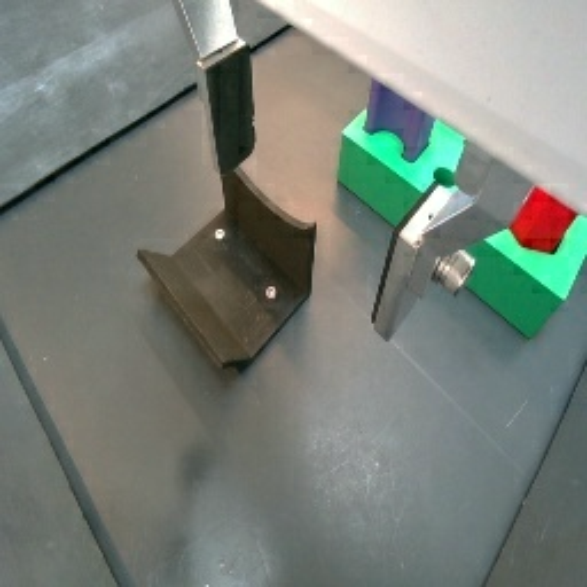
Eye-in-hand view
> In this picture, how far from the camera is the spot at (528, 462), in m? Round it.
approximately 0.28 m
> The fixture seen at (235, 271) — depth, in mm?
approximately 351 mm
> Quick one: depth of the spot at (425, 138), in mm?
approximately 349 mm
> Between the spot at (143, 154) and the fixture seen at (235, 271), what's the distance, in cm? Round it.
approximately 19 cm
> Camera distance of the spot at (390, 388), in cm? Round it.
approximately 31 cm
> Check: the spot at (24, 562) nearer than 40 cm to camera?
yes
